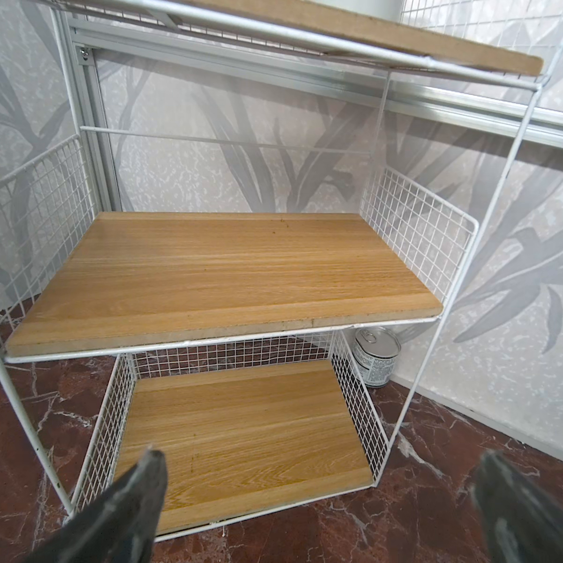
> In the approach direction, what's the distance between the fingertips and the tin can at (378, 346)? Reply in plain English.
Moving straight along its axis, the tool tip reaches the level of the tin can at (378, 346) after 34.8 cm.
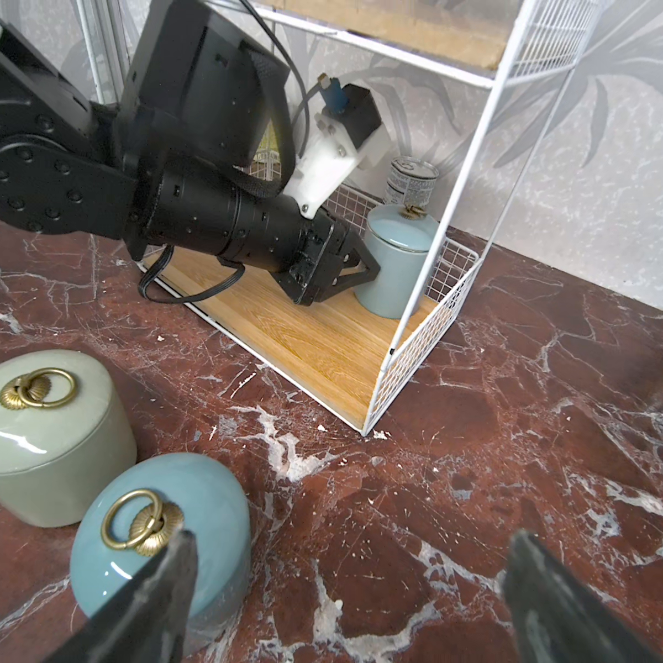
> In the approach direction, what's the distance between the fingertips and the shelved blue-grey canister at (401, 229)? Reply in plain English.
Moving straight along its axis, the tool tip reaches the level of the shelved blue-grey canister at (401, 229) after 29.5 cm.
